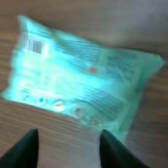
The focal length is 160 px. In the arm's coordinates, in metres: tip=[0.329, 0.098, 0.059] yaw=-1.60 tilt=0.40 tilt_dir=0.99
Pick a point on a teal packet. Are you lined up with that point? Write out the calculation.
Teal packet: at (77, 80)
Spot straight below the gripper: (92, 101)
Gap right in the image ≈ -0.016 m
Gap up in the image ≈ 0.020 m
Image right, in the arm's axes = (cos(yaw), sin(yaw)) = (cos(-1.60), sin(-1.60)) = (-0.029, -1.000)
Image up, in the arm's axes = (-sin(yaw), cos(yaw)) = (1.000, -0.029)
Move = gap right * image right + gap up * image up = -0.016 * (-0.029, -1.000) + 0.020 * (1.000, -0.029) = (0.020, 0.015) m
Target = tip + move = (0.329, 0.098) + (0.020, 0.015) = (0.349, 0.113) m
Length of the move = sqrt(0.020^2 + 0.015^2) = 0.025 m
Lined up (within 0.02 m)? 0.025 >= 0.02, so no
